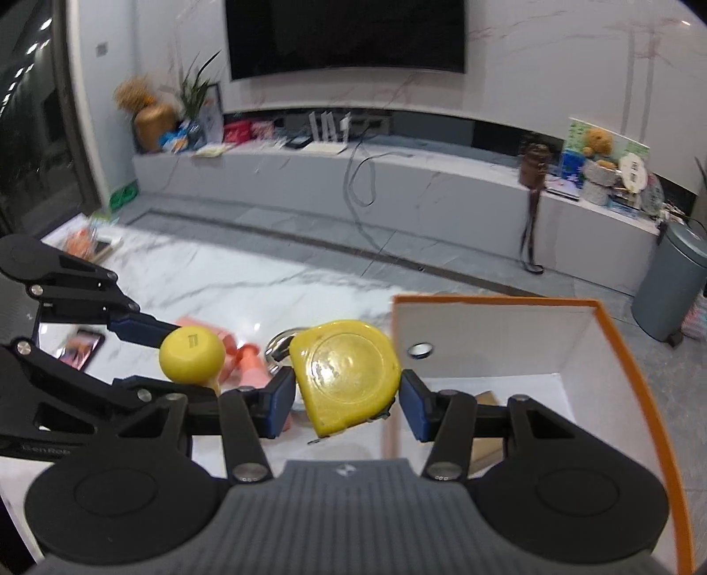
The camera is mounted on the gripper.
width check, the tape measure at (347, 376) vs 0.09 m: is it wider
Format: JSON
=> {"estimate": false}
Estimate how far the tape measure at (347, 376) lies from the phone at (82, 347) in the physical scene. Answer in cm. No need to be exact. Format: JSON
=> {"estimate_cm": 46}
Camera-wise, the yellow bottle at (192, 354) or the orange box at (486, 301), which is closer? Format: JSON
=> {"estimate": "yellow bottle"}
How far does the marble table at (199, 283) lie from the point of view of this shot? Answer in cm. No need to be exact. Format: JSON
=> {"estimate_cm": 50}
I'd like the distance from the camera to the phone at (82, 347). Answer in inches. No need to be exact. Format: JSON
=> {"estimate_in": 15}
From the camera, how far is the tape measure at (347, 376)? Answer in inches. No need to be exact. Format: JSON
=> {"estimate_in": 5}
